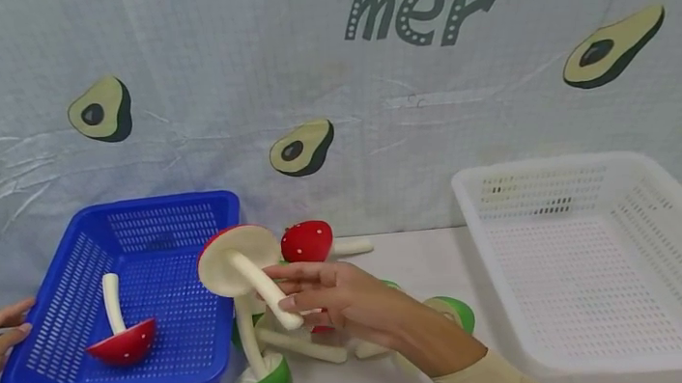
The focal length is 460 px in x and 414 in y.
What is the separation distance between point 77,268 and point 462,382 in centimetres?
54.0

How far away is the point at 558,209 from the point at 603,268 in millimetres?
113

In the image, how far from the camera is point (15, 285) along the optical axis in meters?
0.635

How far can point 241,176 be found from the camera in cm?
68.0

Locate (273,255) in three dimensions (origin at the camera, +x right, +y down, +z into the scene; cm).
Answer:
(-7.7, 8.1, 52.0)

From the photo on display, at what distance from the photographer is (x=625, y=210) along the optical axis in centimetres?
71.6

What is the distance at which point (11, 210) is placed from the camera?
60.4 centimetres

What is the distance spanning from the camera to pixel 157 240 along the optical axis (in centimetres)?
72.3

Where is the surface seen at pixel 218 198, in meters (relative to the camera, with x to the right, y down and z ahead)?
(-0.184, 0.010, 0.687)

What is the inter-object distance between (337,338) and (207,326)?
17.8 cm

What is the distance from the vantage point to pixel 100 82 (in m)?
0.557

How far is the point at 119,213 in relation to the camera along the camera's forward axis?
69.4 cm

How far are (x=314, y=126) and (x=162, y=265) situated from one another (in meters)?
0.341

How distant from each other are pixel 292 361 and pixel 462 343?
0.256 meters

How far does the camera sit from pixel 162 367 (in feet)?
1.829

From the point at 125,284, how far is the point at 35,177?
0.216m

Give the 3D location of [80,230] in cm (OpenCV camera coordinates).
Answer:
(-39.4, 6.2, 65.5)

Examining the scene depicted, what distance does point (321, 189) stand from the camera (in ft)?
2.331
